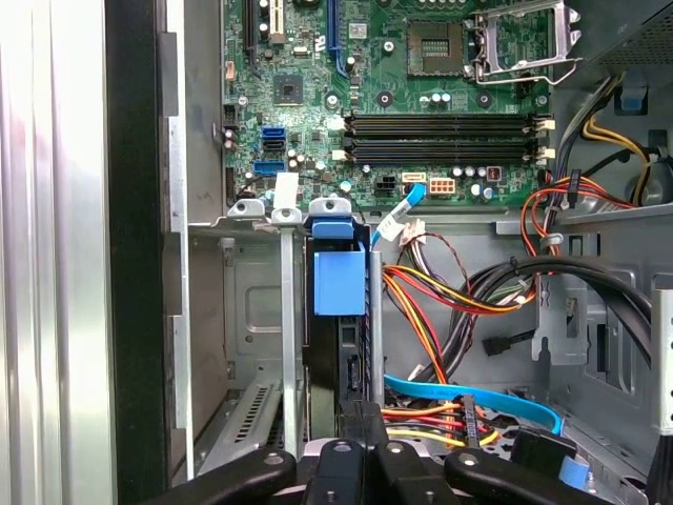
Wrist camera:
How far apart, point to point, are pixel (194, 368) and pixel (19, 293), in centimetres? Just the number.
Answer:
19.6
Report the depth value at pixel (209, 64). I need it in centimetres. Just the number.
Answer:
28.2
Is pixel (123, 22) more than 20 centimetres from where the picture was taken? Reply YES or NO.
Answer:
NO
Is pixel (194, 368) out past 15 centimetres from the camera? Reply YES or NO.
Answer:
YES
